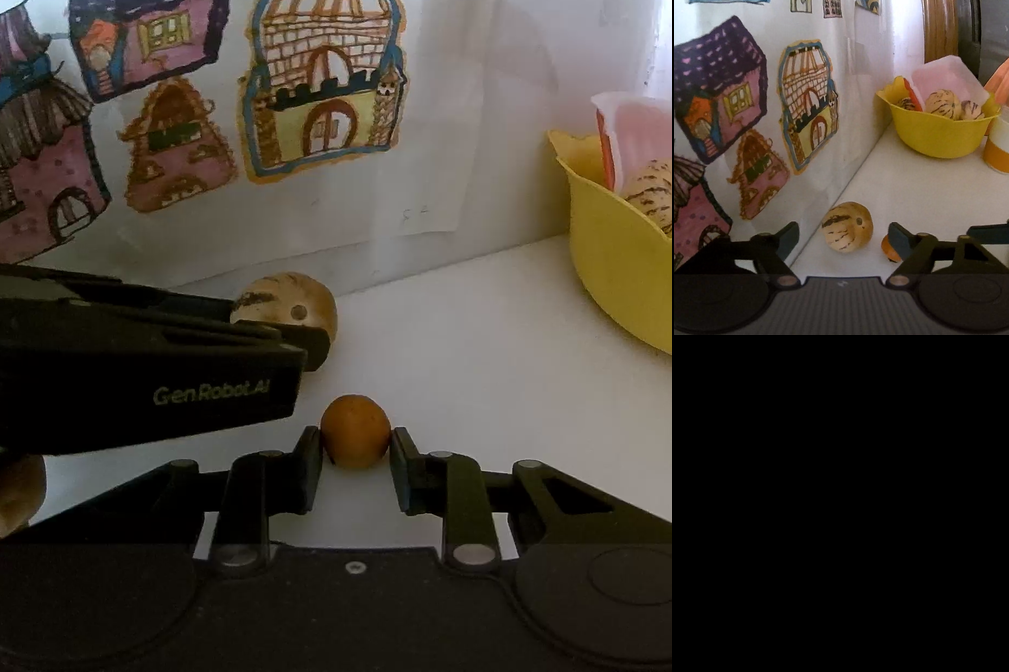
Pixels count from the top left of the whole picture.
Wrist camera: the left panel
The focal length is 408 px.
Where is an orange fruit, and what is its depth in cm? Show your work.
Location: (356, 430)
Edge pixels: (346, 395), (366, 467)
Apparent size = √((366 − 346)² + (467 − 395)²) = 75 px
Real size ≈ 2.8 cm
Depth = focal length × real size / apparent size = 408 × 2.8 / 75 = 15.2 cm
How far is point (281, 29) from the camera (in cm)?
12.6
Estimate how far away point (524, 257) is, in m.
0.29
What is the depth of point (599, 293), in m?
0.22
